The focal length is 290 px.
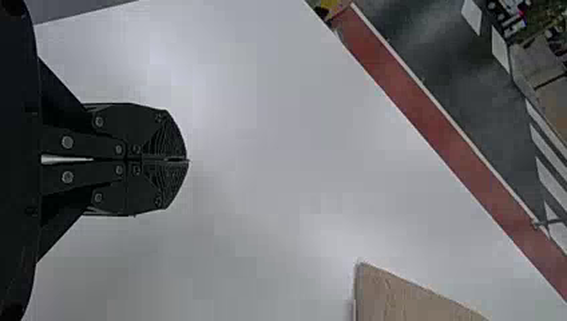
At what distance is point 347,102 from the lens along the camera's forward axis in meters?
0.426

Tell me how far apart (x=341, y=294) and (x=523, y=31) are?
8.926 metres

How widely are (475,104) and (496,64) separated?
95.23 inches

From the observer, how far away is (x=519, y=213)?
9.167 feet

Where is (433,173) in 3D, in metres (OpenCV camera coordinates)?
(0.252, 0.023, 0.483)

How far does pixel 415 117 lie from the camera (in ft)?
7.899

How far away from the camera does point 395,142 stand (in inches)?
17.88

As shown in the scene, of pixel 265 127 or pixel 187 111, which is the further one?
pixel 265 127

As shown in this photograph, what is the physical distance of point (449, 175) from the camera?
0.510m

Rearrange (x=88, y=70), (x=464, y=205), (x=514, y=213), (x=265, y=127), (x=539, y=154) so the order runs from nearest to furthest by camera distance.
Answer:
(x=88, y=70)
(x=265, y=127)
(x=464, y=205)
(x=514, y=213)
(x=539, y=154)

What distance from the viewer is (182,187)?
0.241 meters

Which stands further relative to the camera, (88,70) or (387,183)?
(387,183)

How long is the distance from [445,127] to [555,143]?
382.3 cm

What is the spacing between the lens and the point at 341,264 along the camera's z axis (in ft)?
0.986

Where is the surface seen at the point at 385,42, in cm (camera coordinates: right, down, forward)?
(96.7, -111.0, 272.6)

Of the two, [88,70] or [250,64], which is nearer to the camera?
[88,70]

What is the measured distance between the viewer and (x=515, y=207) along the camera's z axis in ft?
9.158

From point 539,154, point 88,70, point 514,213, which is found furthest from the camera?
point 539,154

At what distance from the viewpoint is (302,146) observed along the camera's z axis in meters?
0.339

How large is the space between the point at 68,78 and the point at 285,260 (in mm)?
236

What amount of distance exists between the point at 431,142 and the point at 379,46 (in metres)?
0.986

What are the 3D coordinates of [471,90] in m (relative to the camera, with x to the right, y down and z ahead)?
(2.340, -0.861, 3.577)

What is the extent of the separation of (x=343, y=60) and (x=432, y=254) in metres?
0.317
